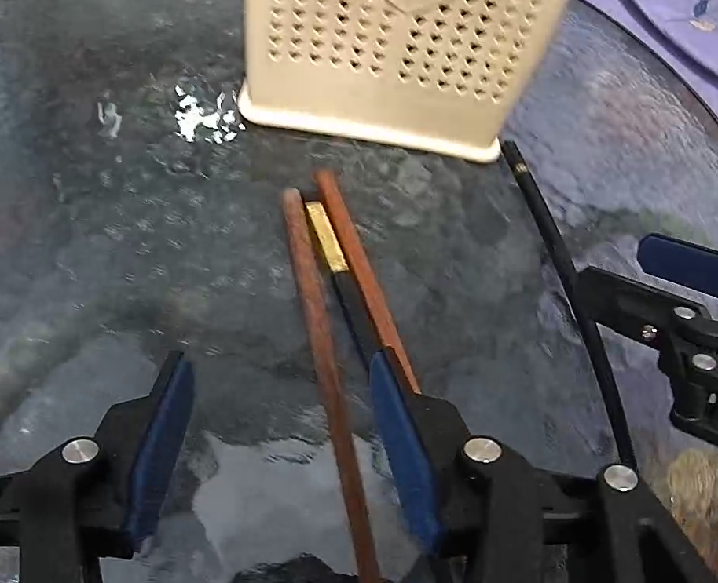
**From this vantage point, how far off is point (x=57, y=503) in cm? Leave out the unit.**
5.9

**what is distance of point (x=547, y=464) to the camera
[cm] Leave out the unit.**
15.5

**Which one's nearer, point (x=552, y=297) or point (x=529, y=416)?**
point (x=529, y=416)

